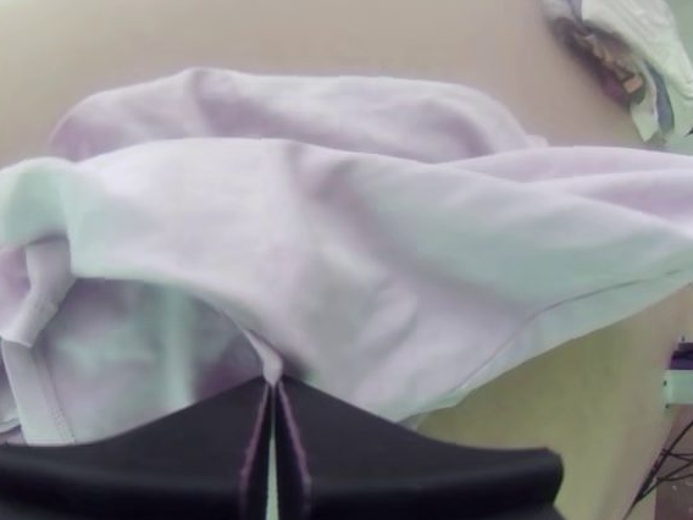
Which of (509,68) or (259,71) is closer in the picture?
(259,71)

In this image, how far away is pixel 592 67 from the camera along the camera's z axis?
454 mm

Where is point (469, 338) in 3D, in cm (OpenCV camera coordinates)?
(5.6, 3.4, 18.2)

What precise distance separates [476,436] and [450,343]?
139mm

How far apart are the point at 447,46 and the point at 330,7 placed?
0.11m

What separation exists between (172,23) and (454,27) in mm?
245

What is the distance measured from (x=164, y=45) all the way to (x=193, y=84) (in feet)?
0.16

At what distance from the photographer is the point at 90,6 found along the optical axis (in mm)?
202

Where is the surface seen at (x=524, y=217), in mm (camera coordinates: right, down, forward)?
(77, -18, 169)

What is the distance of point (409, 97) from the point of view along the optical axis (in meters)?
0.25

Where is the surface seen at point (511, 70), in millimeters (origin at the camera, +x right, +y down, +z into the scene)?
(168, -182, 360)

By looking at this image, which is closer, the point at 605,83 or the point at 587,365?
the point at 587,365

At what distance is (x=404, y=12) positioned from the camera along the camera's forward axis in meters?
0.31

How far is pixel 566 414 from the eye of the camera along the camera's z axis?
1.058 ft

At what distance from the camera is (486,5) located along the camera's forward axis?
14.56 inches

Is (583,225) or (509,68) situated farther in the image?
(509,68)

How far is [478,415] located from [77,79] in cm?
34.1

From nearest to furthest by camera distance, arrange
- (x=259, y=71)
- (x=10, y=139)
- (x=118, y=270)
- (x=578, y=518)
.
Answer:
(x=118, y=270) < (x=10, y=139) < (x=259, y=71) < (x=578, y=518)

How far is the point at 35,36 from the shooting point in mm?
184

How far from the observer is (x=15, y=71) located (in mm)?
176

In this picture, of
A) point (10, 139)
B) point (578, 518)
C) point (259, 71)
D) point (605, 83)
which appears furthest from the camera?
point (605, 83)

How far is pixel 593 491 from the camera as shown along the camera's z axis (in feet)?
1.12

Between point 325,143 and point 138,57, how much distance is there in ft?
0.42
